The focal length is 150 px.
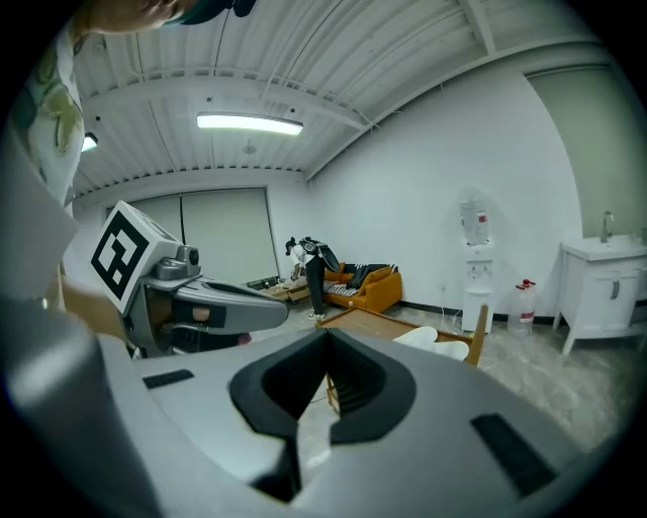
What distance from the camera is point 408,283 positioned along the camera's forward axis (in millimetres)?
1945

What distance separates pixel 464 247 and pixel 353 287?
1469mm

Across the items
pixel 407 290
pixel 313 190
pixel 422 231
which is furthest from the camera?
pixel 313 190

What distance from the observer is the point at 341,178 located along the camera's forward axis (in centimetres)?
267.9

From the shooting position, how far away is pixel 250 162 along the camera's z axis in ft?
8.398

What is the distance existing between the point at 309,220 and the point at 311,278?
174.3 cm

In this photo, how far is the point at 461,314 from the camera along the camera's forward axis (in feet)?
4.461

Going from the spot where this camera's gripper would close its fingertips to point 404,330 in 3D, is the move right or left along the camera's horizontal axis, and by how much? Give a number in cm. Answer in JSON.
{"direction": "right", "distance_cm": 34.4}

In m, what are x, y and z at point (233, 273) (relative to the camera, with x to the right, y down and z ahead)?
(-1.889, 0.353, 2.766)

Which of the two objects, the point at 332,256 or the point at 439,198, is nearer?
the point at 439,198

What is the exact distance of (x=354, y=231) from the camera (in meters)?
2.652

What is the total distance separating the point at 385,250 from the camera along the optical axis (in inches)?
86.00

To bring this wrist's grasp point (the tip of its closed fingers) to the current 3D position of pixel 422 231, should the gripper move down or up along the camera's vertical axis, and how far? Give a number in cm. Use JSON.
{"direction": "up", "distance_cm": 35.7}

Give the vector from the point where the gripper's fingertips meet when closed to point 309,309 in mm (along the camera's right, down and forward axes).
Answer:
(-305, 898, 2534)

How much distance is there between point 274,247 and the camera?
319.5cm

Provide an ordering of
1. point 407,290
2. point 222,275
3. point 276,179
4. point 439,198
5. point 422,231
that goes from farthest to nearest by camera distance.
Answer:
point 276,179, point 222,275, point 407,290, point 422,231, point 439,198

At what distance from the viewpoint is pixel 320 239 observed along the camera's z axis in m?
3.547

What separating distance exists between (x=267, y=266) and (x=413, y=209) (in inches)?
112.88

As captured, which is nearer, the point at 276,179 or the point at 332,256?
the point at 332,256

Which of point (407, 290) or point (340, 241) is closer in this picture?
point (407, 290)

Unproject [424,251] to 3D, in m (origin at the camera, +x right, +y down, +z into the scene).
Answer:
(1.193, -0.058, 1.700)

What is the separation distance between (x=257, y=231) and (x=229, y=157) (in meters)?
1.548

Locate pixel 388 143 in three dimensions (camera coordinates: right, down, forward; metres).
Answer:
(0.853, -1.570, 1.753)

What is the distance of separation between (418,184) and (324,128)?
1695 millimetres

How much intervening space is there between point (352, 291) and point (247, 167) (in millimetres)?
3172

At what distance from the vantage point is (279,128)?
147.2 cm

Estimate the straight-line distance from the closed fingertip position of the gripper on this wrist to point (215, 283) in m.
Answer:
0.130
